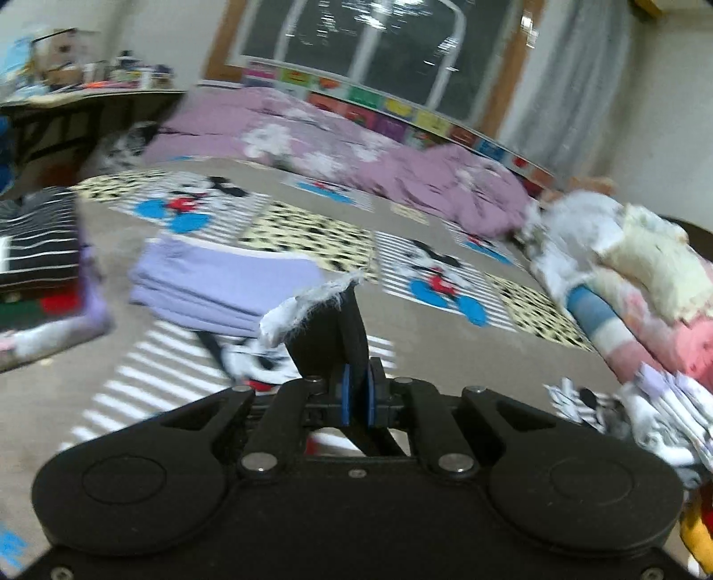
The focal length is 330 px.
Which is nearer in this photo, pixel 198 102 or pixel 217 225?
pixel 217 225

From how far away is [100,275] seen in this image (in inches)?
14.59

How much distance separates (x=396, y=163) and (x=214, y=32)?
1.23 m

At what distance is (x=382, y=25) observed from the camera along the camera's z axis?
1.26 m

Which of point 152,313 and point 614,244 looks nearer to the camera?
point 152,313

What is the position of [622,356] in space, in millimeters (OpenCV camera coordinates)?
(663, 175, 619)

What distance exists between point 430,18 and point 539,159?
963 mm

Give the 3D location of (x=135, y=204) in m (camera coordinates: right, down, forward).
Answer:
(-0.487, -0.181, 0.589)

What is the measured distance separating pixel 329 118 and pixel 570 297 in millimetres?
1231

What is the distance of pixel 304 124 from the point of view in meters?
1.28

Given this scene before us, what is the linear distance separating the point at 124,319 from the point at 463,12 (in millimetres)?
1903

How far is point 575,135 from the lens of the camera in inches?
55.43

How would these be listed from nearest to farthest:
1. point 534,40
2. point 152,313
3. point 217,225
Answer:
point 152,313, point 217,225, point 534,40

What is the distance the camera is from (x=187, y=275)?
39.4 centimetres

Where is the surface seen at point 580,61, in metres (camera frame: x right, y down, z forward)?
(1.227, -1.240, 1.180)

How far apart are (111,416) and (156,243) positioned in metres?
0.25

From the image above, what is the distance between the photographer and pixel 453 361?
494 mm

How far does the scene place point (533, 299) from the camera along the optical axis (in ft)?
2.92

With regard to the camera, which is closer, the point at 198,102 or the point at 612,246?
the point at 612,246

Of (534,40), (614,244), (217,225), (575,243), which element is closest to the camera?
(217,225)

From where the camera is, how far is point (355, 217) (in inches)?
37.15

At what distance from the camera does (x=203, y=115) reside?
123.2 cm

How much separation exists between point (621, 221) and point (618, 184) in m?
1.02
